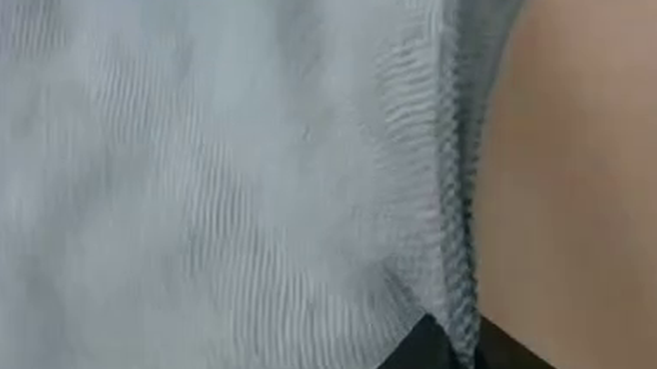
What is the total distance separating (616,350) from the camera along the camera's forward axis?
0.445ft

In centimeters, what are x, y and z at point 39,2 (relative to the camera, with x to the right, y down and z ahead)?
(-8.9, -5.6, 19.3)

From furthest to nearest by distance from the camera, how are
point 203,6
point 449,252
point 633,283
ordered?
point 203,6, point 633,283, point 449,252

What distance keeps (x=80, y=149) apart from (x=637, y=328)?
6.41 inches

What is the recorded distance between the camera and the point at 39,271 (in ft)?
0.522

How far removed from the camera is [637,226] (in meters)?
0.149

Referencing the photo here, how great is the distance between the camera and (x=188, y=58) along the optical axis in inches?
7.04

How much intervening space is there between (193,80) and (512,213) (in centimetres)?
10.1

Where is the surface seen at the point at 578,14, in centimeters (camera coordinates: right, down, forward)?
(8.1, -5.6, 17.9)

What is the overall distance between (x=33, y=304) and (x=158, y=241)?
36mm

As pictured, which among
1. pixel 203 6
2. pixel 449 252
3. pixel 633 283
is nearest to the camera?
pixel 449 252

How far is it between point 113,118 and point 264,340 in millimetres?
80

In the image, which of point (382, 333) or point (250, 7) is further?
point (250, 7)

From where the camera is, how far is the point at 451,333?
0.296 feet

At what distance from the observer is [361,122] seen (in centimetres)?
15.0

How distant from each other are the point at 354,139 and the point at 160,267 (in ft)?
0.204

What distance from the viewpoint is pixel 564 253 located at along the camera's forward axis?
0.148 meters

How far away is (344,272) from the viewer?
143 millimetres

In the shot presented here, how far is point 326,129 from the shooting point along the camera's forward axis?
6.18 inches

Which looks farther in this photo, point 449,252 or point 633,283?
point 633,283

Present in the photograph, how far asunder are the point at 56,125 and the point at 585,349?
0.162m

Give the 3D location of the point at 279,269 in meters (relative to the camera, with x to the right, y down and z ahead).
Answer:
(-0.012, 0.022, 0.149)
